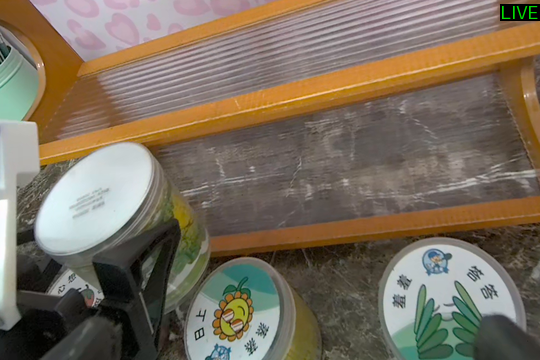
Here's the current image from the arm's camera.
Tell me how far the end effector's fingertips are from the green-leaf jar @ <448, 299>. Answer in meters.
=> 0.179 metres.
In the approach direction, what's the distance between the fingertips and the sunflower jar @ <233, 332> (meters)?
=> 0.118 metres.
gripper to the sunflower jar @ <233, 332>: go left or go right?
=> Left.
